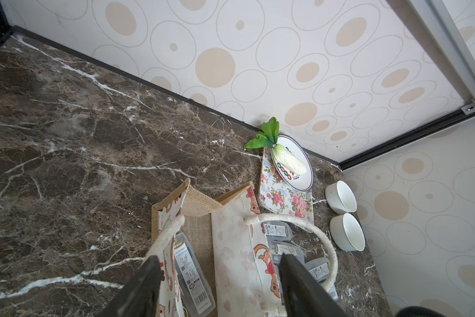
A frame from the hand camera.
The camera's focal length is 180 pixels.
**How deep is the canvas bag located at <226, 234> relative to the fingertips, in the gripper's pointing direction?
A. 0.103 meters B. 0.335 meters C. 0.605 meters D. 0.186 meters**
D. 0.186 meters

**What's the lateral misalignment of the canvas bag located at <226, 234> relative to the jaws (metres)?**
Right: 0.013 meters.

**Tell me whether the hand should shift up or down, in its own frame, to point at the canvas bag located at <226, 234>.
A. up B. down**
B. down

